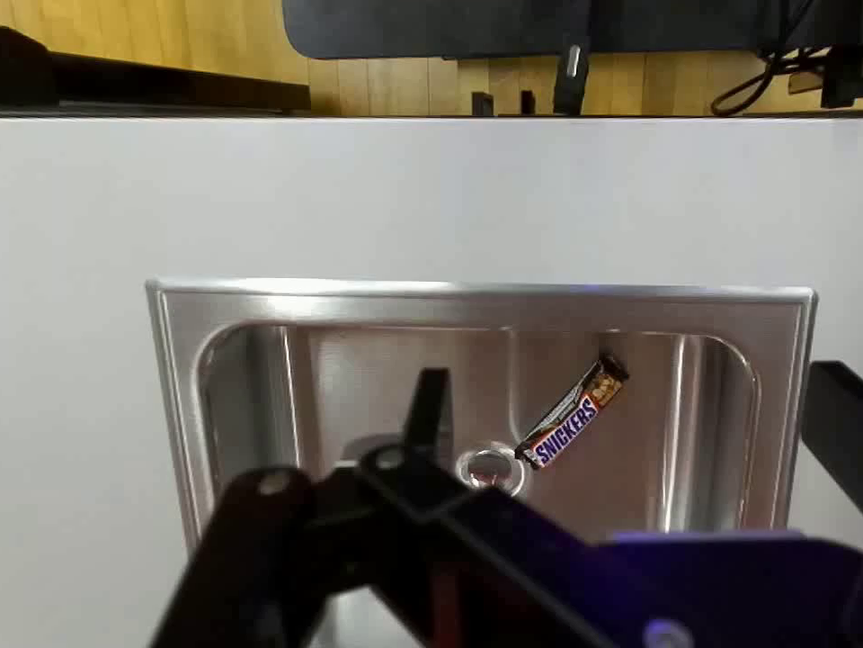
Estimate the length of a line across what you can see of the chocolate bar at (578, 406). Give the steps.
Actual size ≈ 12.4 cm
Edges: (527, 462), (619, 363)
Apparent size = √((619 − 527)² + (462 − 363)²) = 135 px
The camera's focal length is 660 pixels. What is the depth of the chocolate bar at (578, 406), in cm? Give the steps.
Depth = focal length × actual size / apparent size = 660 × 12.4 / 135 = 60.6 cm
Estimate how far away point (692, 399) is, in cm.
57.3
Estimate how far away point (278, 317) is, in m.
0.48
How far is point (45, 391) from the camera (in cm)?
52.1
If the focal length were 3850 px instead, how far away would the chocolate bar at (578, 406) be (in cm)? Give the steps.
Depth = focal length × actual size / apparent size = 3850 × 12.4 / 135 = 353.6 cm
